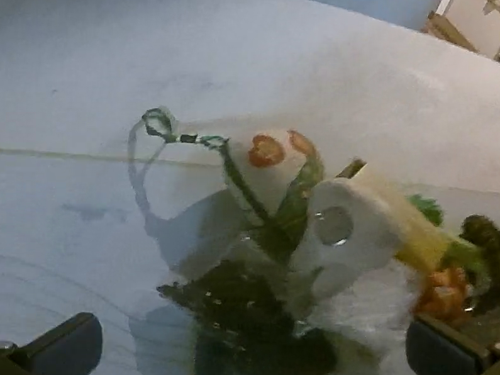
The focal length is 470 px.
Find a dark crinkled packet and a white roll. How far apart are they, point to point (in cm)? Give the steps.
Dark crinkled packet: pixel (243, 302), depth ≈ 20.2 cm
White roll: pixel (346, 224), depth ≈ 21.0 cm
Gap across the image ≈ 5.8 cm
Depth gap = 21.0 - 20.2 = 0.8 cm
Straight-line distance = √(gap across the image² + depth gap²) = √(5.8² + 0.8²) = 5.9 cm
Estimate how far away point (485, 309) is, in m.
0.269
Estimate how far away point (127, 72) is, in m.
0.323
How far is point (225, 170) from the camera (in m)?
0.243
